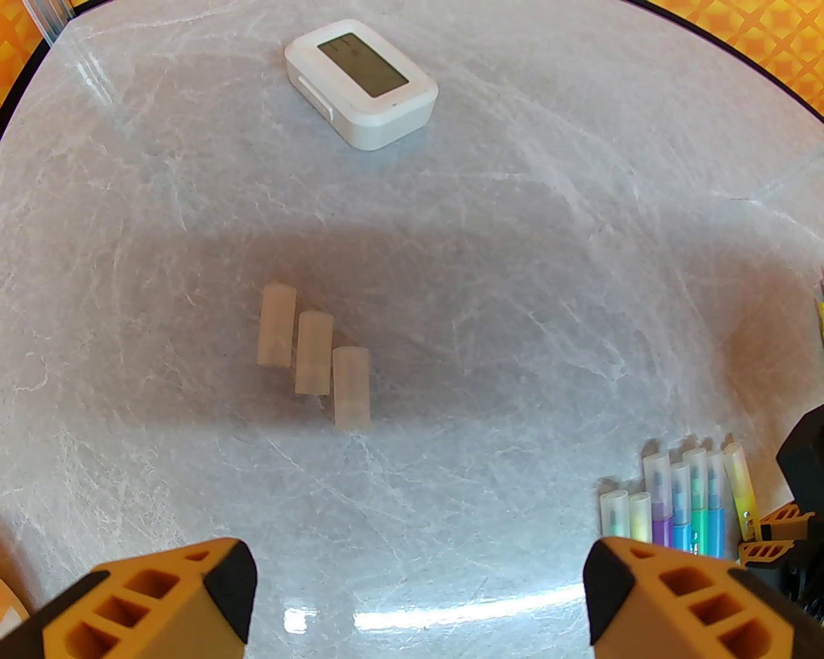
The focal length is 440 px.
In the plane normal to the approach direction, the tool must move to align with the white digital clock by 1 cm left and 11 cm up.
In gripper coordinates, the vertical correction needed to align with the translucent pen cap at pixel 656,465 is 6 cm down.
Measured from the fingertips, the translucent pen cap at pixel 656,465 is 17 cm away.
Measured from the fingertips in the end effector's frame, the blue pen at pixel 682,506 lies 16 cm right, 8 cm down and 6 cm forward.
